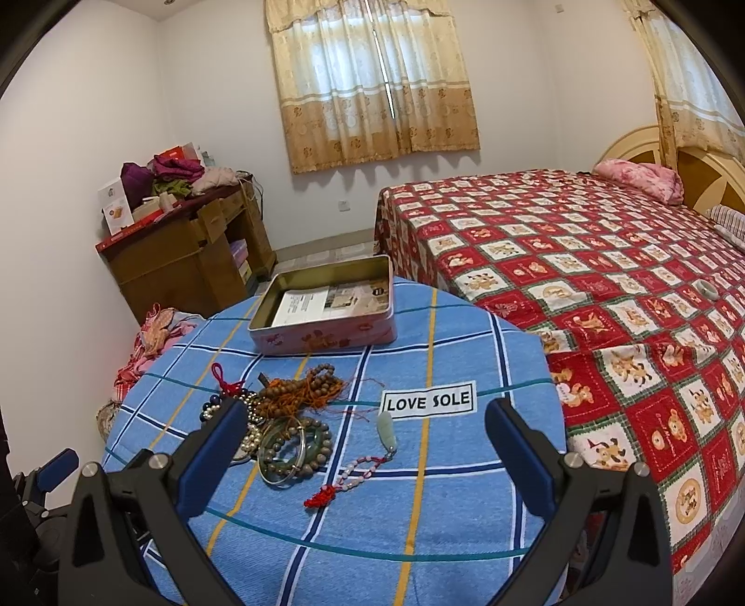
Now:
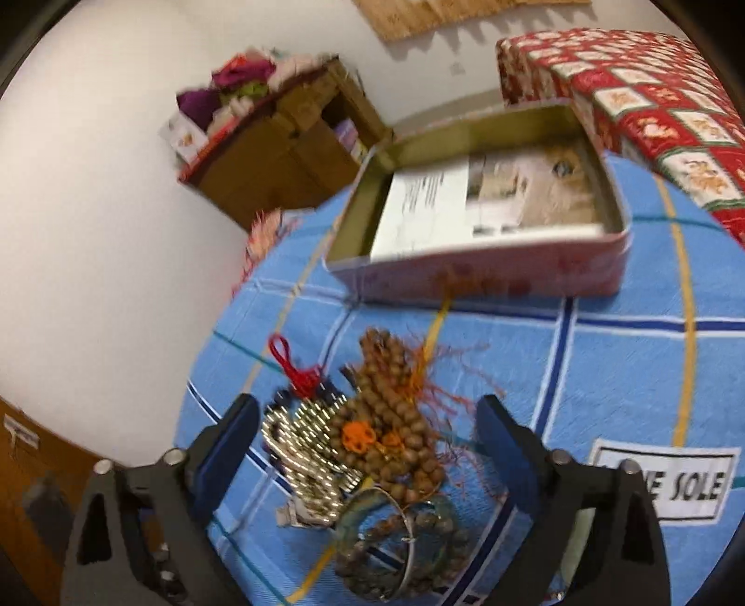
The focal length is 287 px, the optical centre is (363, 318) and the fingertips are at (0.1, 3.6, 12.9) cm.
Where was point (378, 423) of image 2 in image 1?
[277, 400]
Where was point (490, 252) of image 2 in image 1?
[330, 323]
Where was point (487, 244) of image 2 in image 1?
[329, 319]
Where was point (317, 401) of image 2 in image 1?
[241, 397]
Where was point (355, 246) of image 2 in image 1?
[262, 324]
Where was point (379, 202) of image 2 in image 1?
[275, 306]
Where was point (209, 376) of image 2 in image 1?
[145, 401]
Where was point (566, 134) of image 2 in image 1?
[383, 274]
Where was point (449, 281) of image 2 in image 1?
[311, 340]
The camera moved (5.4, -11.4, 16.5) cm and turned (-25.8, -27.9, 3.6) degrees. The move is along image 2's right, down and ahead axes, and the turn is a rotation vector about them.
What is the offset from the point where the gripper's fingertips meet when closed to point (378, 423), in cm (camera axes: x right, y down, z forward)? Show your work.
Match in image 1: (277, 400)
Lens distortion: small
With the camera's turn undone = (277, 400) rotated by (25.8, 27.9, -3.6) degrees = (424, 266)
Disparity in y = 266 - 423 = -157 px
Pixels from centre = 266 - 318 = -52 px
Depth = (focal length * move down - pixels from centre * move ahead) / disparity = (287 * (-11.4) - (-52) * 16.5) / (-157) = (-3271.8 - (-858)) / (-157) = -2413.8 / (-157) = 15.4 cm
Right of the camera: about 0.8 cm
Down from the camera: about 5.9 cm
From the fingertips = (right, down, depth) - fingertips = (0.8, 5.9, 15.4) - (0.1, 3.6, 12.9) = (0.7, 2.3, 2.5) cm
Would closing now pinch that exact spot? no
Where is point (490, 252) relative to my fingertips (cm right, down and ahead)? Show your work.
Match in image 1: (330, 323)
Lens distortion: too large to triangulate
Depth: about 12.9 cm
Right of the camera: about 6.3 cm
Down from the camera: about -3.2 cm
From the fingertips = (right, down, depth) - fingertips = (6.3, -3.2, 12.9) - (0.1, 3.6, 12.9) = (6.2, -6.8, 0.0) cm
Would closing now pinch that exact spot? no
